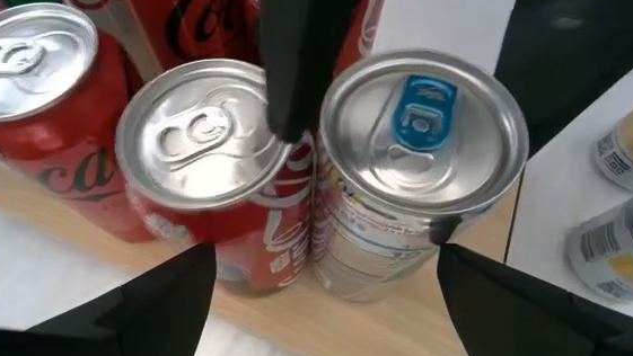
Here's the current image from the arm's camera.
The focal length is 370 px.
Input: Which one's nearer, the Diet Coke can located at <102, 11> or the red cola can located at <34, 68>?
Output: It's the red cola can.
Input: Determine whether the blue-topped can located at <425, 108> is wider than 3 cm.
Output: no
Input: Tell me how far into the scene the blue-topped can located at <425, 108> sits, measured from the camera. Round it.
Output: It's 10 cm away.
